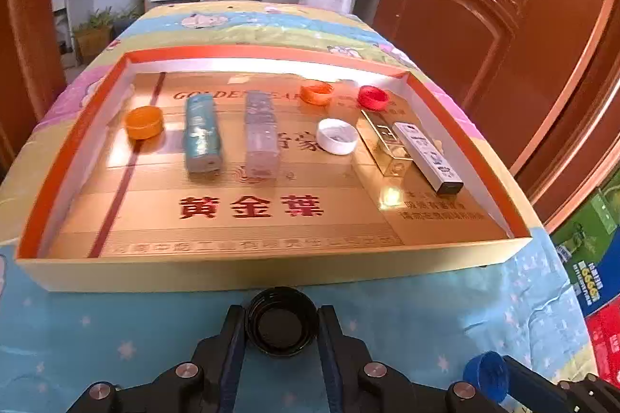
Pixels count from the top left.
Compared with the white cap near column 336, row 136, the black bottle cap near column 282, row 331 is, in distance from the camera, closer.
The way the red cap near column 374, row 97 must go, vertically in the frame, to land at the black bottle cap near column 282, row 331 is down.
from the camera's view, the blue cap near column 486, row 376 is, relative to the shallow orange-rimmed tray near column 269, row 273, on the right.
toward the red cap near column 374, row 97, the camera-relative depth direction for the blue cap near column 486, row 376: farther
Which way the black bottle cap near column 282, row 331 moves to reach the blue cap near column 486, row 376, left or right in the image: right.
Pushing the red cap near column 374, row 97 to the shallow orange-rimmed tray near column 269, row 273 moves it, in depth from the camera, closer
